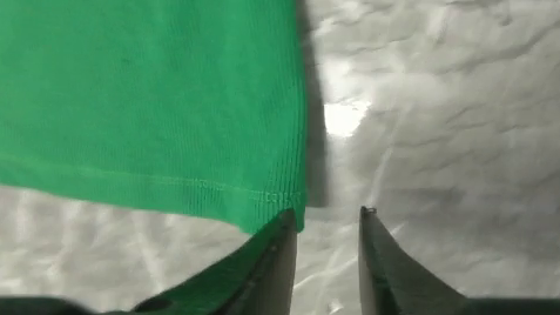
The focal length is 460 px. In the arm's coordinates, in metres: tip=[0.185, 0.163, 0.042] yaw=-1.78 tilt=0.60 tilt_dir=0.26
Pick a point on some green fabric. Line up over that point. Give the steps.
Green fabric: at (130, 54)
Where the gripper would land: (356, 183)
Error right in the image ≈ -0.093 m
Error up in the image ≈ 0.047 m
Image right, in the arm's axes = (cos(yaw), sin(yaw)) = (cos(-1.78), sin(-1.78)) = (-0.208, -0.978)
Image up, in the arm's axes = (-sin(yaw), cos(yaw)) = (0.978, -0.208)
Move = error right · image right + error up · image up = -0.093 · (-0.208, -0.978) + 0.047 · (0.978, -0.208) = (0.065, 0.081) m
New position = tip + move = (0.185, 0.163) + (0.065, 0.081) = (0.250, 0.244) m
Length of the move = √(0.065² + 0.081²) = 0.104 m
Lined up before moving (within 0.02 m)? 0.104 ≥ 0.02, so no
